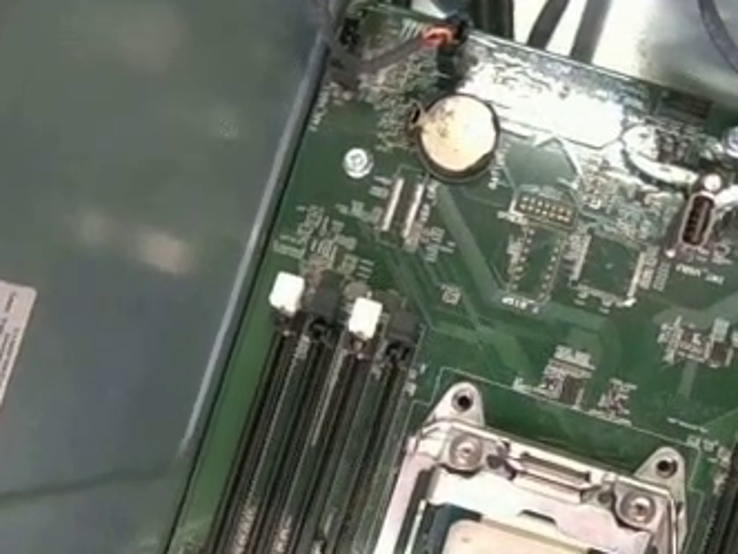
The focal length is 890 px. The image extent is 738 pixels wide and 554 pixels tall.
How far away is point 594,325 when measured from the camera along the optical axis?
229mm

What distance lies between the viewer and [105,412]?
0.179 m

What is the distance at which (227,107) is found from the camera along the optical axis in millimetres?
197

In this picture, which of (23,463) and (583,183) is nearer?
(23,463)

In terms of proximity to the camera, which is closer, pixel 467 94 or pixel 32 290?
pixel 32 290

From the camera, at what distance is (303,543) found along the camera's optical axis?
228mm

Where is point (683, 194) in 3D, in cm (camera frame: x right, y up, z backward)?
(8.3, 2.2, -23.1)

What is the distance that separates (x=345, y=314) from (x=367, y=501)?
4.9 centimetres

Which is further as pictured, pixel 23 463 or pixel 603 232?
pixel 603 232

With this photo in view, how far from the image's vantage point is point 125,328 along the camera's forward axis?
0.177 m

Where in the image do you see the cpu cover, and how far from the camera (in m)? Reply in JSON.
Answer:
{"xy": [543, 486], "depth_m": 0.220}

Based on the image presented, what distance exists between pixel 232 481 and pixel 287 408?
0.078 ft

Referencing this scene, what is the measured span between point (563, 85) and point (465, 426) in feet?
0.310

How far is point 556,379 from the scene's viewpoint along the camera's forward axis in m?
0.228

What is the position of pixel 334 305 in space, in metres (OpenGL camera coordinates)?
(-0.008, -0.007, -0.220)

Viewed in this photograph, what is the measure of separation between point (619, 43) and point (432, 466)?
13.0cm

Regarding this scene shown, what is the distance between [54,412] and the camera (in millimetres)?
158

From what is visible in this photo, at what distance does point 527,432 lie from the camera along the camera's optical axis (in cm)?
22.7
